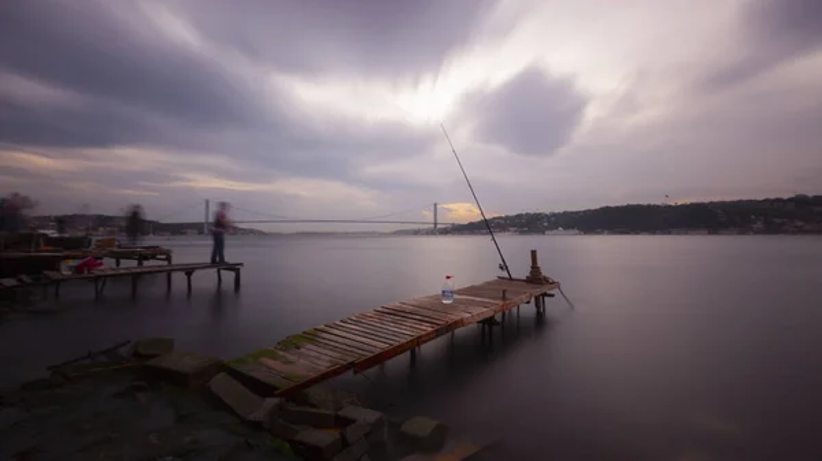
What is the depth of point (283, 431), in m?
4.398
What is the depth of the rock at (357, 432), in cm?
434.2
